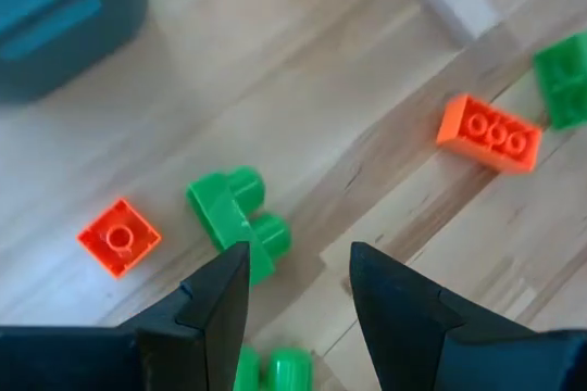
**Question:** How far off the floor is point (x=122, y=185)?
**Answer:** 0.0 inches.

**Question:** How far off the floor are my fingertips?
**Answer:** 4.3 inches.

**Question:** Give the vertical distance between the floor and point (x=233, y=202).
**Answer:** 1.0 inches.

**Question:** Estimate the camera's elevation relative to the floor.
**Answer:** 8.5 inches.

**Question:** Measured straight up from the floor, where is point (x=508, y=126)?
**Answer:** 0.6 inches.

